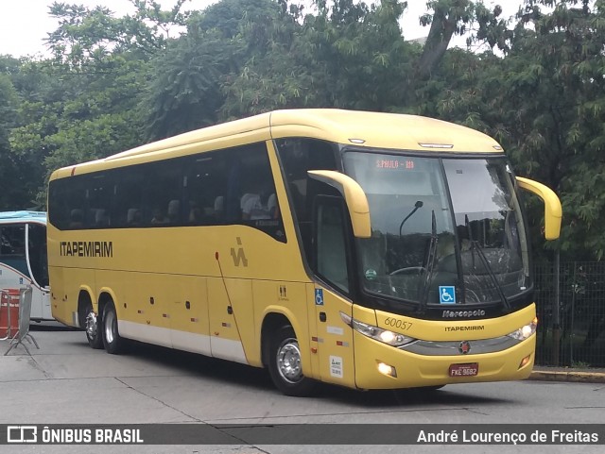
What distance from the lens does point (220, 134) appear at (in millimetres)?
13938

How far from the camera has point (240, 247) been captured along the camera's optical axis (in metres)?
13.1

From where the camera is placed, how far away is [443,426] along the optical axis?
963cm

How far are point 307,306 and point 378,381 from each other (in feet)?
4.77

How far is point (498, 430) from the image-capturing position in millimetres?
9359

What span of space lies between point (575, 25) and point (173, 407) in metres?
12.4

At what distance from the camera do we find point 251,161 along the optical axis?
12.9m

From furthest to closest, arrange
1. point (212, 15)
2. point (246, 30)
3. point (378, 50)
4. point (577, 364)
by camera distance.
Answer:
1. point (212, 15)
2. point (246, 30)
3. point (378, 50)
4. point (577, 364)

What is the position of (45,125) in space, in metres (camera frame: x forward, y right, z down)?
(41.62, -11.30, -4.49)

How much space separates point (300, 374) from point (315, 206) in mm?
2186

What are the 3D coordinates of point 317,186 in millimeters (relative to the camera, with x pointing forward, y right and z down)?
(11383, 176, -489)

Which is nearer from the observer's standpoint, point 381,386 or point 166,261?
point 381,386

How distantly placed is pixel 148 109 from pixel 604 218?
1521 cm

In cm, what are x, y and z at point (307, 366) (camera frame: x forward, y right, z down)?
(1159, 6, 172)

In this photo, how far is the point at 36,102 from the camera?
44.8m

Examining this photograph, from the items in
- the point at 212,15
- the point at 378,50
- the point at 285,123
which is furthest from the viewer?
the point at 212,15

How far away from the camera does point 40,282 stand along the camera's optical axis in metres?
26.2

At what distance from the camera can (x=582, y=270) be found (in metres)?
18.2

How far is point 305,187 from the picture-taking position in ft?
38.1

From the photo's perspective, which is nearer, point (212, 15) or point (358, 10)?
point (358, 10)

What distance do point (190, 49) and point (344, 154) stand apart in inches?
735

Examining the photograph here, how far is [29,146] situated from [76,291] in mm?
22644

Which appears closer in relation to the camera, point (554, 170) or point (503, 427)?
point (503, 427)
